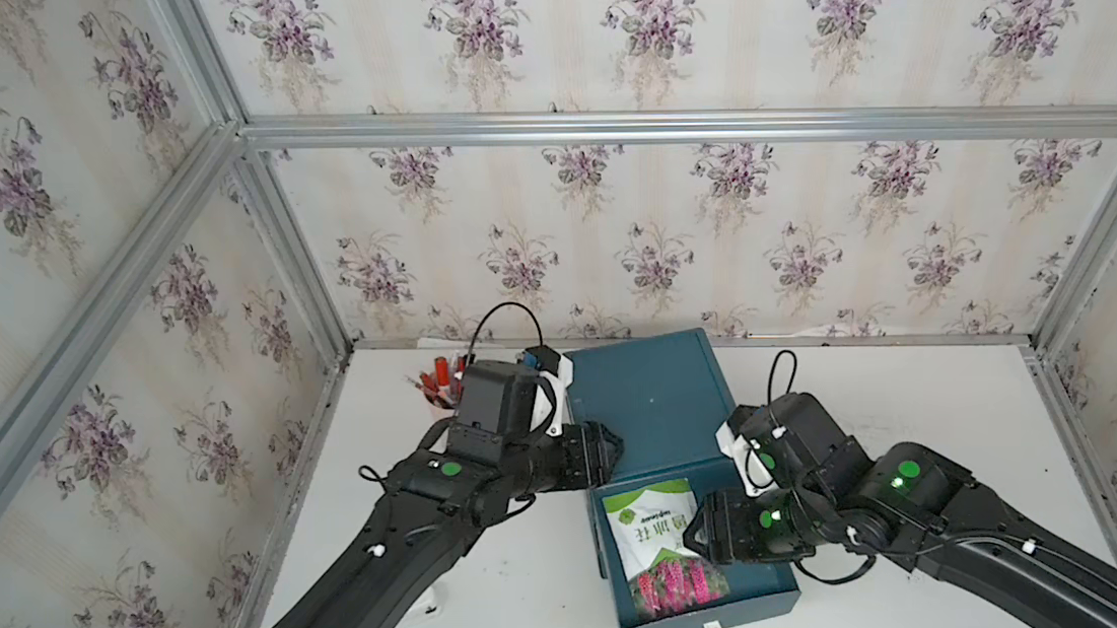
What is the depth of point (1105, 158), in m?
1.020
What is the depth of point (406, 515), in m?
0.542
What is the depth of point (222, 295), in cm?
95.6
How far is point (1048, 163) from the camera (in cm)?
104.0
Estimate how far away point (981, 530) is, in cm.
49.5
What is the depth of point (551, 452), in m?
0.710
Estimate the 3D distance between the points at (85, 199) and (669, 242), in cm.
70.2
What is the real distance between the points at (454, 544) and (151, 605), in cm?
50.7
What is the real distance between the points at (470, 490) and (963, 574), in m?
0.361
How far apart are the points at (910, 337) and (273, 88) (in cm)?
100.6
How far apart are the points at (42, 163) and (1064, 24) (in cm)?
110.2
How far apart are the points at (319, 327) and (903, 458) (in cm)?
99.5
